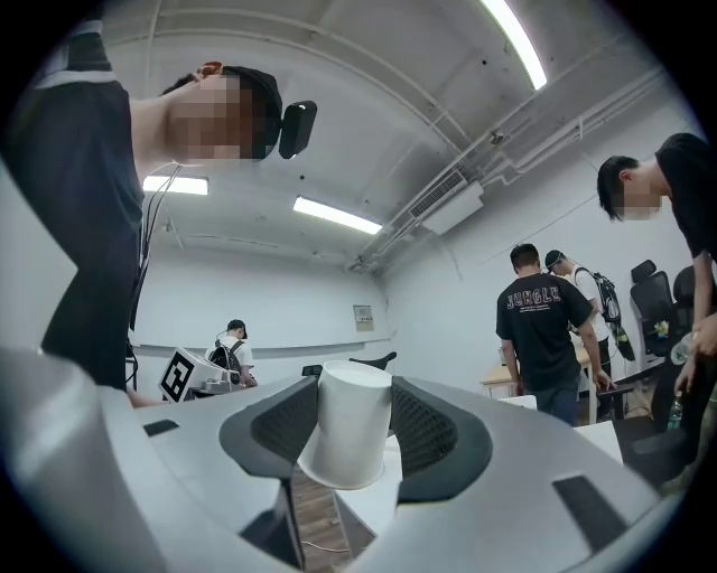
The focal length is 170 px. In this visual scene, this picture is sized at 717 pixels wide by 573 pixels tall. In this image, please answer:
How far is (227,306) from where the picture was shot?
2195mm

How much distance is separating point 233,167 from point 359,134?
1557mm

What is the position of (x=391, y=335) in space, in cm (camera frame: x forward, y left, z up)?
(364.1, -77.6, -94.7)

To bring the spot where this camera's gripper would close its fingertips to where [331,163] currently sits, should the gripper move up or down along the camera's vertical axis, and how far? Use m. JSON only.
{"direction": "up", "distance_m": 1.678}

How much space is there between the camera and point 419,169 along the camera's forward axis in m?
2.032

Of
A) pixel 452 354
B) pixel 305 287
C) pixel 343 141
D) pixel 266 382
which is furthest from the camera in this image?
pixel 305 287

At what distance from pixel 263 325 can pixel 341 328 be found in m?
1.348

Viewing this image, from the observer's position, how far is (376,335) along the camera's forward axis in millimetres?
3479

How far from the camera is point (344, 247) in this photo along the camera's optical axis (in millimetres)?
3327

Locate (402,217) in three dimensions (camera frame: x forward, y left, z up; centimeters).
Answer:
(278.9, -81.7, 132.3)

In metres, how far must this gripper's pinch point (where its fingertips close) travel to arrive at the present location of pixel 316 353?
2.865

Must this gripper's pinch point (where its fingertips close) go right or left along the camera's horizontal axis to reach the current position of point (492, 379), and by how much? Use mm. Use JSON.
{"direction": "right", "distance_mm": 1196}

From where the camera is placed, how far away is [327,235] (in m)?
2.980

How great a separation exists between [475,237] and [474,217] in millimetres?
341

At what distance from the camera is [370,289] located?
12.581 ft

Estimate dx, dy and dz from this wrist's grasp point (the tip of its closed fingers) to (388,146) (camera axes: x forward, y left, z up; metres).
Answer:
(1.589, -0.400, 1.870)

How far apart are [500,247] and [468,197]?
2.748 feet

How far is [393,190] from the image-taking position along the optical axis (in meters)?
2.350

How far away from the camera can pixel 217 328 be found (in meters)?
2.008

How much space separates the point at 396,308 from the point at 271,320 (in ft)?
8.074

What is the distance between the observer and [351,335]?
3.155m

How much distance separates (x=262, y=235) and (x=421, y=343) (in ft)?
11.087

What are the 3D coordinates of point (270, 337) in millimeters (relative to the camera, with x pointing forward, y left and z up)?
(2383, 1309, -687)

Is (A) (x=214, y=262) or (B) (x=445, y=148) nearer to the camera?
(B) (x=445, y=148)

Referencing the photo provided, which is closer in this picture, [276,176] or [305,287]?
[276,176]

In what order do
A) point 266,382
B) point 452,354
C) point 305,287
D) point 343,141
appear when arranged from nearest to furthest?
1. point 343,141
2. point 266,382
3. point 452,354
4. point 305,287

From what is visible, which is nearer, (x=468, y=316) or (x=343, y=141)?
(x=343, y=141)
